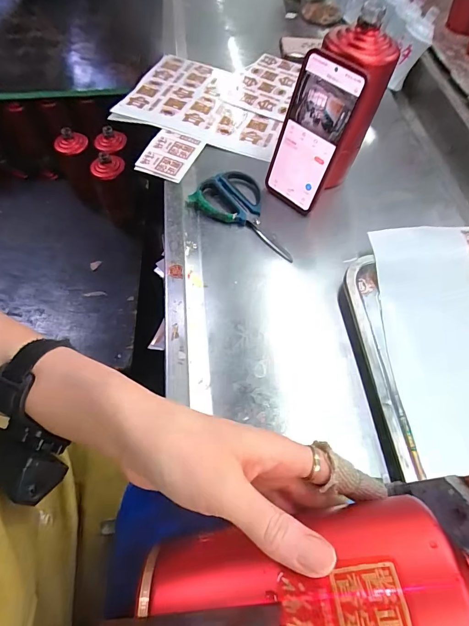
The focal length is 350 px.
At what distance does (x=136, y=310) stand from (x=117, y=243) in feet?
0.711

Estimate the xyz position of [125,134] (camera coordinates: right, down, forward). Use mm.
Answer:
(-282, -462, 917)

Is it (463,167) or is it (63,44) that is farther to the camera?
(63,44)

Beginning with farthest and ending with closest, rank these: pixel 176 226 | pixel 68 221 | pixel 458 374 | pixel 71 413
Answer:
pixel 68 221, pixel 176 226, pixel 458 374, pixel 71 413

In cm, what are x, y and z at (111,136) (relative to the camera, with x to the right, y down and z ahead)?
(-30.3, -43.6, 87.8)

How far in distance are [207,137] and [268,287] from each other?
0.298m

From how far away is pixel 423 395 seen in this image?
1.279 ft

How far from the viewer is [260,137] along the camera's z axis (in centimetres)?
58.4

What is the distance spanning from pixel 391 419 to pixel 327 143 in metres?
0.316

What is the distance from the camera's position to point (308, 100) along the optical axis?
16.50 inches

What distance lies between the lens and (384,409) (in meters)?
0.338

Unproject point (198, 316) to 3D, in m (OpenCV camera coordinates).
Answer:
(-0.040, 0.004, 0.397)

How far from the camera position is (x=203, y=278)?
42.5cm

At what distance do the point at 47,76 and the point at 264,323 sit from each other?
1066 millimetres

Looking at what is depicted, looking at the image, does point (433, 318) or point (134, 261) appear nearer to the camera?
point (433, 318)

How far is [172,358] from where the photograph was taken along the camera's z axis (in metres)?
0.364

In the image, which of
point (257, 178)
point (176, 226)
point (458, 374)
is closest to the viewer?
point (458, 374)

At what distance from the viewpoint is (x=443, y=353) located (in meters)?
0.395

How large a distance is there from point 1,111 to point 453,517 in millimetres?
1275

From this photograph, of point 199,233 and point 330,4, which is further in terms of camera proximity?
point 330,4

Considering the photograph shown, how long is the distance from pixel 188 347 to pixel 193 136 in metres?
0.370

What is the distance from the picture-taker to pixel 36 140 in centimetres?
104.0

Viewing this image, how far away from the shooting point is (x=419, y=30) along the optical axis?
25.23 inches
